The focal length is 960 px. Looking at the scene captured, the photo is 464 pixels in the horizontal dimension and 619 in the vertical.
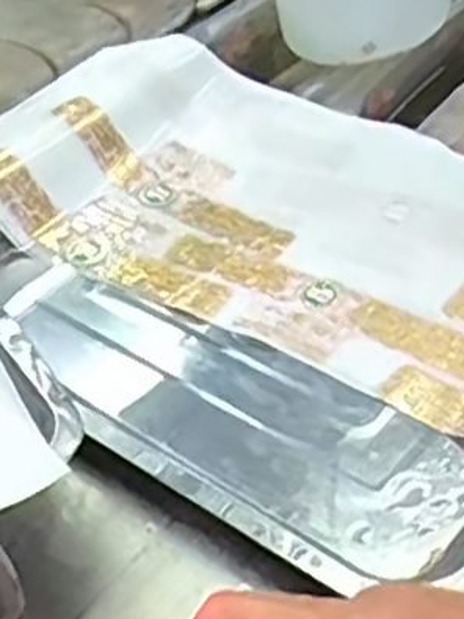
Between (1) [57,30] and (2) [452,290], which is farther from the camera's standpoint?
(1) [57,30]

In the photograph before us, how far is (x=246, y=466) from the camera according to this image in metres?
0.440

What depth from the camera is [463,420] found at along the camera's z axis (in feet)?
1.467

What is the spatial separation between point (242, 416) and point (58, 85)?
1.033ft

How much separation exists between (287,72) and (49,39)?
18.7 cm

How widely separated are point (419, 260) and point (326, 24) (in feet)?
0.829

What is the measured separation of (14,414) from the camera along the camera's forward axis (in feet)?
1.301

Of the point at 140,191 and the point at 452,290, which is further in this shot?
the point at 140,191

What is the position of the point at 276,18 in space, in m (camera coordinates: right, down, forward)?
(0.033, -0.219, 0.728)

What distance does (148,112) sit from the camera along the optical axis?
654 mm

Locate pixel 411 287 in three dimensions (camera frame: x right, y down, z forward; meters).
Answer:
(0.096, -0.012, 0.527)

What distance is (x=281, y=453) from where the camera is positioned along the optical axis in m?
0.445

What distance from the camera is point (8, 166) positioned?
0.578 meters

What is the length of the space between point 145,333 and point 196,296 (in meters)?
0.039

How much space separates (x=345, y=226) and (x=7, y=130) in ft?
0.737

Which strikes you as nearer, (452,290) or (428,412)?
(428,412)

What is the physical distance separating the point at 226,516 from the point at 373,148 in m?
0.292

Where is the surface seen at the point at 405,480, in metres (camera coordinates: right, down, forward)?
(0.076, 0.075, 0.427)

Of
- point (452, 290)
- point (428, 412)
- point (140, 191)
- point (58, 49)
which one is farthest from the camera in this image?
point (58, 49)

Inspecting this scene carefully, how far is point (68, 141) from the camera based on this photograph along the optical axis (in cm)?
60.6

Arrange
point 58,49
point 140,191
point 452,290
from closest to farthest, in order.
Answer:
point 452,290, point 140,191, point 58,49

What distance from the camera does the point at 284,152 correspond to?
0.613 m

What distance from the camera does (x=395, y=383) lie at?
18.69 inches
